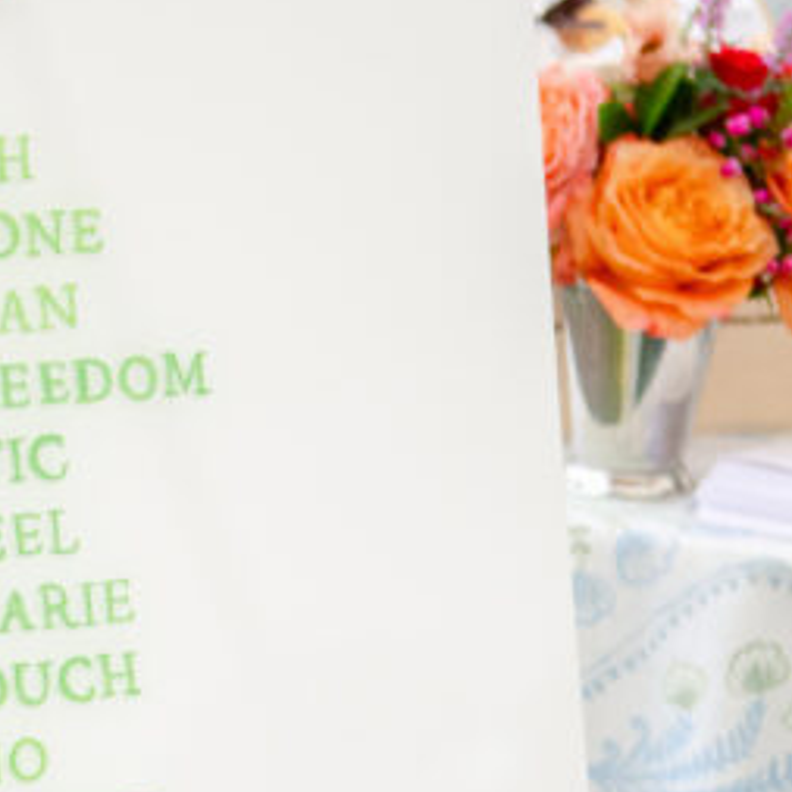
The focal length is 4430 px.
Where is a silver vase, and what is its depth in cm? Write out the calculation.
Pixel: (627, 402)
Edge pixels: (586, 289), (649, 496)
Apparent size = √((649 − 586)² + (496 − 289)²) = 216 px
Real size ≈ 10.0 cm
Distance = focal length × real size / apparent size = 4430 × 10.0 / 216 = 205.1 cm
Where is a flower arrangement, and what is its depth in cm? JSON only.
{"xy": [718, 139], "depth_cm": 199.2}
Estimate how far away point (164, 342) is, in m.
1.715
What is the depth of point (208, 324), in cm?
172.1
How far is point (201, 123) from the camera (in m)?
1.714
